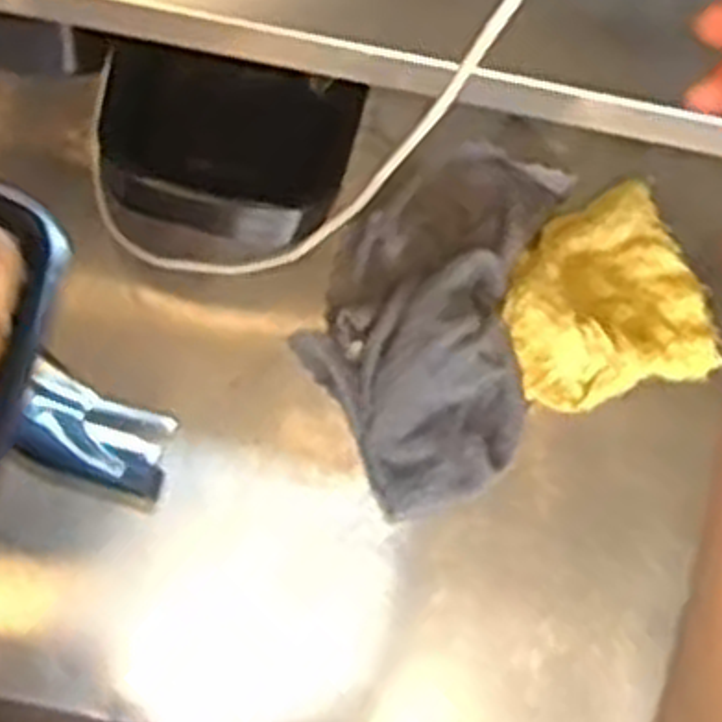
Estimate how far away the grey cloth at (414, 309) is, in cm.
77.3
